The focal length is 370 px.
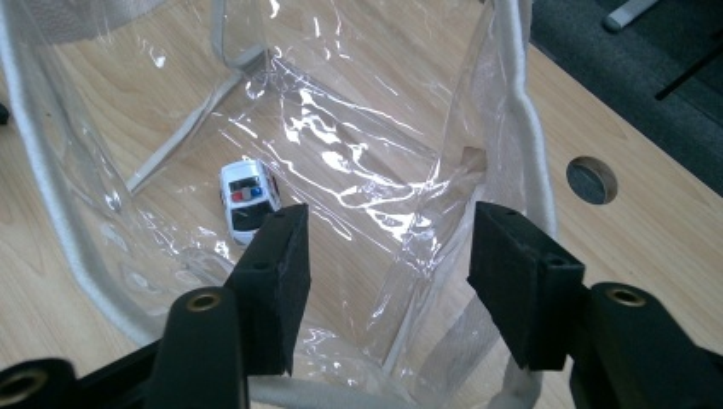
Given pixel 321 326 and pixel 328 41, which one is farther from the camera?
pixel 328 41

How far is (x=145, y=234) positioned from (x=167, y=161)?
6.2 cm

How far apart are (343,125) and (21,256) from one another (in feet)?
0.858

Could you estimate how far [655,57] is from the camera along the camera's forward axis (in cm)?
128.7

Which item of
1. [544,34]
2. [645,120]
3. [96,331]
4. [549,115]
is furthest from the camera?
[544,34]

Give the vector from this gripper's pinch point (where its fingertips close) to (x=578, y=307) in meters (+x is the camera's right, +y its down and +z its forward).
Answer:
(0.032, 0.013, -0.044)

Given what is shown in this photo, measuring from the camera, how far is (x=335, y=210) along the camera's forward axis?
0.986 feet

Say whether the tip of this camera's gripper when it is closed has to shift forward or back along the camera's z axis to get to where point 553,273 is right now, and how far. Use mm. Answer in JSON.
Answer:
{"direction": "back", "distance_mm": 45}

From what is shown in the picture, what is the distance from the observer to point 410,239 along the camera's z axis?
29.6cm

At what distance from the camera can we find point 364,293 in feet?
0.912

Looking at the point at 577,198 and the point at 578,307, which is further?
the point at 577,198

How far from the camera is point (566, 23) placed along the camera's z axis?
1.305m

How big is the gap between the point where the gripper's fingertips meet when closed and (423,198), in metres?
0.202

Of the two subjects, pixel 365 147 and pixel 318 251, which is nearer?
pixel 318 251

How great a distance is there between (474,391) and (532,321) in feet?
0.748

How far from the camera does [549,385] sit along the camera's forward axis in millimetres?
269

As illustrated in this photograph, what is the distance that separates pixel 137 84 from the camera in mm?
326

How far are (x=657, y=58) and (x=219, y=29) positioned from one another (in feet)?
5.129

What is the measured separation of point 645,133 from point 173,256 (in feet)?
4.567

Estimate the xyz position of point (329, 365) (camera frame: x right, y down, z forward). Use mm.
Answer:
(-22, 113, 259)

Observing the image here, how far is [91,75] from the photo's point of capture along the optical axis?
325mm

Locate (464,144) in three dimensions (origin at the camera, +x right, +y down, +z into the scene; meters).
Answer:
(0.092, -0.053, 0.329)

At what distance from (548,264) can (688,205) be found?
379 millimetres

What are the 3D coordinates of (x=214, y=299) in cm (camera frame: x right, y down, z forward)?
(-2.7, 1.7, 6.7)

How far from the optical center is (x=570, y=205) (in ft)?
1.065

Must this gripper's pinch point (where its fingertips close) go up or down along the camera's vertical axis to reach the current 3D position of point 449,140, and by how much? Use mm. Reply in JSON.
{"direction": "up", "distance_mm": 63}

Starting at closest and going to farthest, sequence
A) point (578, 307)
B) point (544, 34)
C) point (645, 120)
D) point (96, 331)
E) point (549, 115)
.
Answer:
point (578, 307)
point (96, 331)
point (549, 115)
point (645, 120)
point (544, 34)
